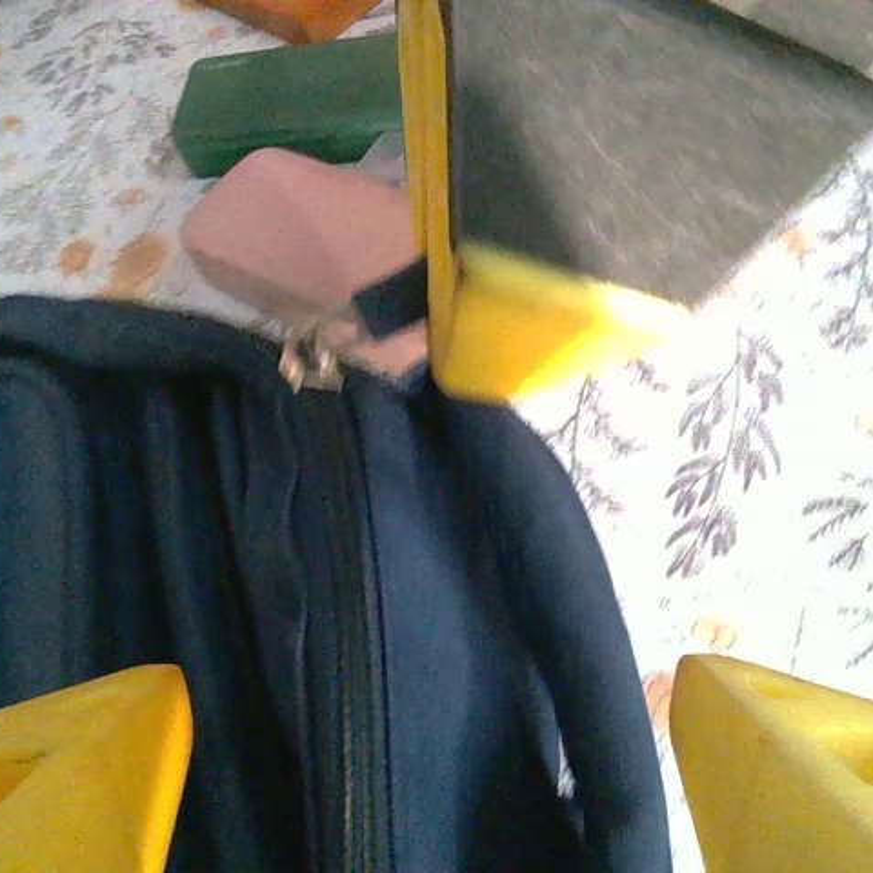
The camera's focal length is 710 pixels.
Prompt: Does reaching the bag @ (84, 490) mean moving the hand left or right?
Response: left

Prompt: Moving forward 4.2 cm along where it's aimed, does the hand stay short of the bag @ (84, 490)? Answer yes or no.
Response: yes

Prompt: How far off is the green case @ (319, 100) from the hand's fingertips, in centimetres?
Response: 33.3

